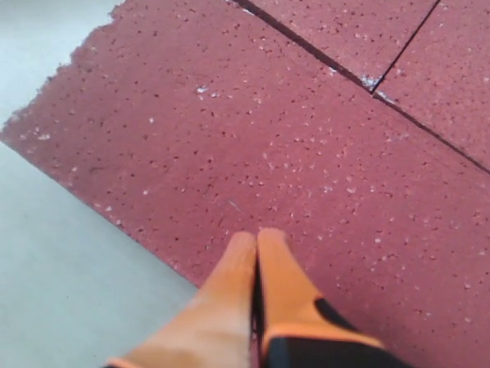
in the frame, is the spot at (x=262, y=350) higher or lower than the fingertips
lower
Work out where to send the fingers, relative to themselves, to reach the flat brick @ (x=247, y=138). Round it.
0 inches to the left; 1 inch up; 3 inches forward
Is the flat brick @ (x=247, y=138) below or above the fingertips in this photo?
above
